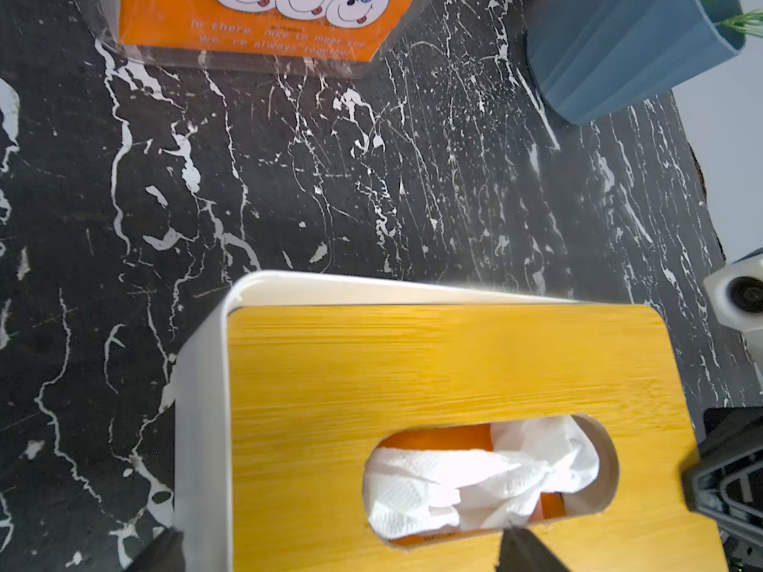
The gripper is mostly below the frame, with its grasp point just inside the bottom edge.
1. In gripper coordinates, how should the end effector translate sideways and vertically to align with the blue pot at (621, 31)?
In the gripper's frame, pointing the fingers straight at the blue pot at (621, 31) calls for a shift of 20.8 centimeters to the right and 13.0 centimeters up.
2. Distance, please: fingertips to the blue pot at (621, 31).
Roughly 39.4 centimeters.
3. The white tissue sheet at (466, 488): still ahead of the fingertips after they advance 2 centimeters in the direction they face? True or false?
true
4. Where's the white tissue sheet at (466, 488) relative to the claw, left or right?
Should be right.
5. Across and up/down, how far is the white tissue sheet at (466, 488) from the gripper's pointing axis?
Move the gripper 4.4 centimeters to the right and 3.5 centimeters down.
